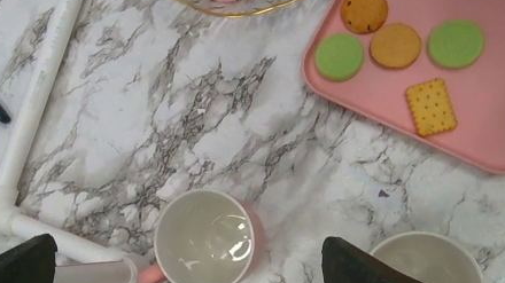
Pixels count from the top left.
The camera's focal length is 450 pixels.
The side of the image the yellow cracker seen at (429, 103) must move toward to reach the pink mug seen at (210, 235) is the left.
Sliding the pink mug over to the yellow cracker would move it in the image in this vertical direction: up.
